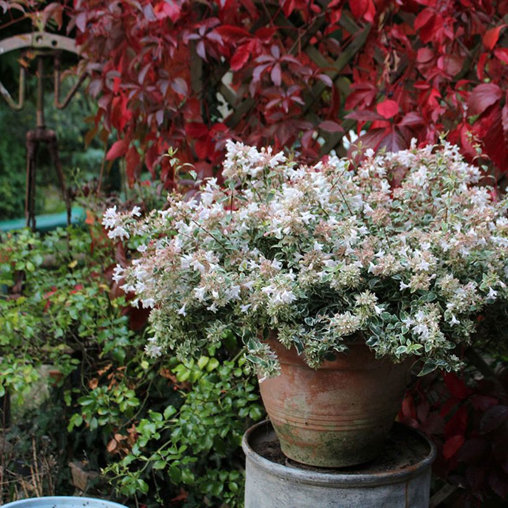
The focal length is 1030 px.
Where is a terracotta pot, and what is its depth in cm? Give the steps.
Position in the image: (334, 405)
Opposite edges: (268, 415), (403, 394)
Apparent size = √((403 − 268)² + (415 − 394)²) = 137 px
True size ≈ 27.1 cm
Distance = focal length × true size ÷ apparent size = 1030 × 27.1 ÷ 137 = 203.7 cm
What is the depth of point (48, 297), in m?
2.74
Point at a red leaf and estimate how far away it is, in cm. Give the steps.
Position in the image: (132, 164)
Opposite edges: (130, 186), (133, 146)
Apparent size = √((133 − 130)² + (186 − 146)²) = 40 px
True size ≈ 11.1 cm
Distance = focal length × true size ÷ apparent size = 1030 × 11.1 ÷ 40 = 285.8 cm
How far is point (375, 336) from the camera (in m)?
1.91
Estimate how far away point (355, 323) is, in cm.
187.3
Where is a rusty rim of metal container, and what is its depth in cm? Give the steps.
Position in the image: (334, 476)
Opposite edges: (247, 457), (429, 466)
Apparent size = √((429 − 247)² + (466 − 457)²) = 182 px
True size ≈ 35.7 cm
Distance = focal length × true size ÷ apparent size = 1030 × 35.7 ÷ 182 = 202.0 cm
